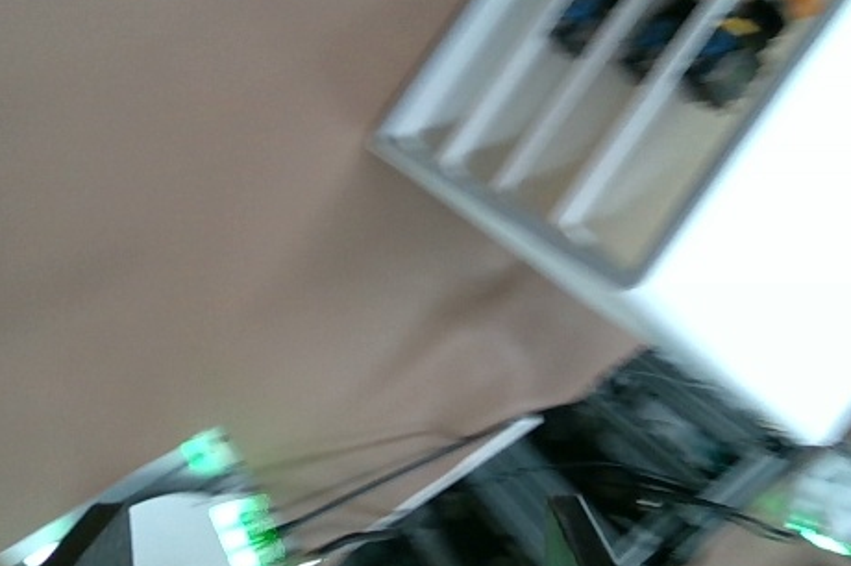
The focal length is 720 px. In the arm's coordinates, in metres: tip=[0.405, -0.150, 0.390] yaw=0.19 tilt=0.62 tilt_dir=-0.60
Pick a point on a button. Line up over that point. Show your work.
Button: at (752, 17)
Going straight down, the gripper lands at: (101, 85)
Offset right in the image ≈ 0.332 m
Offset up in the image ≈ 0.047 m
Image right, in the arm's axes = (cos(yaw), sin(yaw)) = (cos(0.19), sin(0.19)) = (0.982, 0.189)
Image up, in the arm's axes = (-sin(yaw), cos(yaw)) = (-0.189, 0.982)
Move = offset right · image right + offset up · image up = 0.332 · (0.982, 0.189) + 0.047 · (-0.189, 0.982) = (0.317, 0.109) m
New position = tip + move = (0.405, -0.150) + (0.317, 0.109) = (0.722, -0.041) m
Length of the move = √(0.317² + 0.109²) = 0.335 m
Lined up before the move (within 0.02 m)? 0.335 ≥ 0.02, so no
